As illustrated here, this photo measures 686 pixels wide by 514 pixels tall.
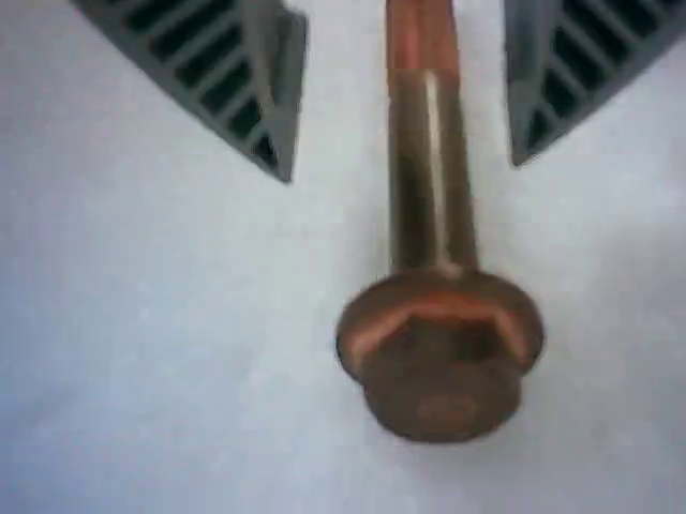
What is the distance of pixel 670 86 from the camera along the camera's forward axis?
0.418ft

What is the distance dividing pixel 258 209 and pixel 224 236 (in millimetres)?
15

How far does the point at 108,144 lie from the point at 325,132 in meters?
0.060

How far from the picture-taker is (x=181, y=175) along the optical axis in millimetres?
140

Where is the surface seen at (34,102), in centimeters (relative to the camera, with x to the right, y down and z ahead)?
(-8.1, -4.1, 12.8)

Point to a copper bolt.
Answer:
(434,269)

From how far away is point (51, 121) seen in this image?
0.429ft

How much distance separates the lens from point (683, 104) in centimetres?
13.0

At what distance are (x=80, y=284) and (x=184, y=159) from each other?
0.195 feet

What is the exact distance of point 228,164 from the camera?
138 millimetres

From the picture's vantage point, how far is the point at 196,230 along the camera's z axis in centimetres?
14.9

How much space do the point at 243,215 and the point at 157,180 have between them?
1.04 inches

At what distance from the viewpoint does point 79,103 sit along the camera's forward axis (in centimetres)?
12.8

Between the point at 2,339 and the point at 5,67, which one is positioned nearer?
the point at 5,67

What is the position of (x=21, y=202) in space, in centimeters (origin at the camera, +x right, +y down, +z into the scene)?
(-9.5, -1.6, 14.4)

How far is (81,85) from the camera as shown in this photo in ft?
0.414
